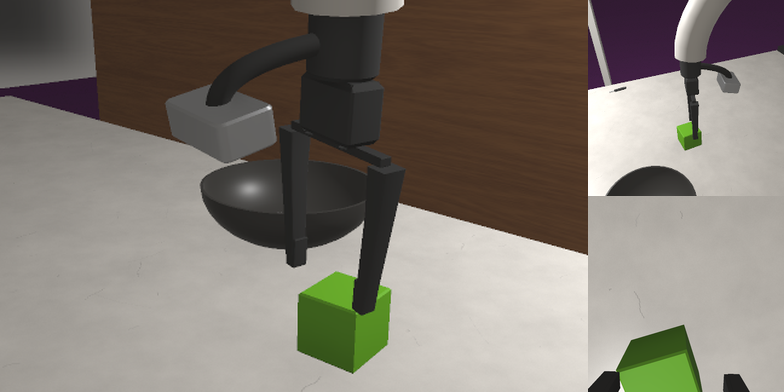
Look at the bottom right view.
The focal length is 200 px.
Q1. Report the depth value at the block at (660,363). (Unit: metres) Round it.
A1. about 0.13 metres

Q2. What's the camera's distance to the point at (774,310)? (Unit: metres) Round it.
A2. about 0.18 metres

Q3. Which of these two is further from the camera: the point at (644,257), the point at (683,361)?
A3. the point at (644,257)

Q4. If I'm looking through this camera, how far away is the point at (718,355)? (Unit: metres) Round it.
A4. about 0.18 metres

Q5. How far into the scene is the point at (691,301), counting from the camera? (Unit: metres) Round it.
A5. about 0.17 metres

